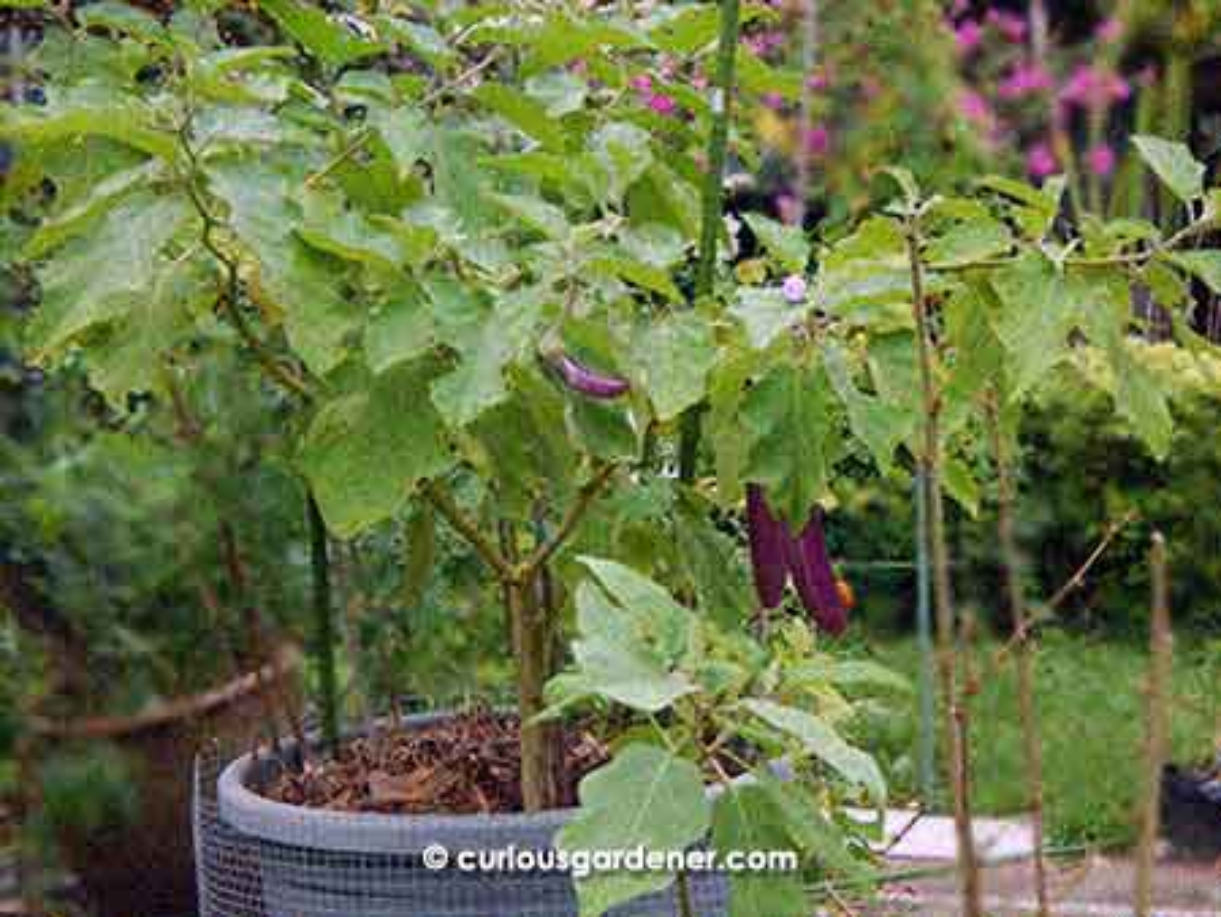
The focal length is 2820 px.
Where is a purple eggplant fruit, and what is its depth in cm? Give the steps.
Position in the image: (815, 576)
Edges: (809, 514), (831, 633)
Apparent size = √((831 - 809)² + (633 - 514)²) = 121 px
Actual size ≈ 11.0 cm
Distance = focal length · actual size / apparent size = 2820 · 11.0 / 121 = 256.4 cm
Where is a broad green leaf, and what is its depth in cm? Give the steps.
Position in the image: (288, 261)
Edges: (237, 161), (340, 362)
Apparent size = √((340 - 237)² + (362 - 161)²) = 226 px
Actual size ≈ 19.0 cm
Distance = focal length · actual size / apparent size = 2820 · 19.0 / 226 = 237.1 cm
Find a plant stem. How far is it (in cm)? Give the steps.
Position in the image: (533, 687)
Edges: (511, 527), (544, 809)
Apparent size = √((544 - 511)² + (809 - 527)²) = 284 px
Actual size ≈ 27.3 cm
Distance = focal length · actual size / apparent size = 2820 · 27.3 / 284 = 271.1 cm
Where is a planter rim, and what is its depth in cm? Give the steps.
Position in the image: (373, 823)
Edges: (221, 809), (563, 826)
Apparent size = √((563 - 221)² + (826 - 809)²) = 342 px
Actual size ≈ 31.4 cm
Distance = focal length · actual size / apparent size = 2820 · 31.4 / 342 = 258.9 cm
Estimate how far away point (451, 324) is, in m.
2.329
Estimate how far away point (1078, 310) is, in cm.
239.6
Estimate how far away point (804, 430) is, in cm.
236.5
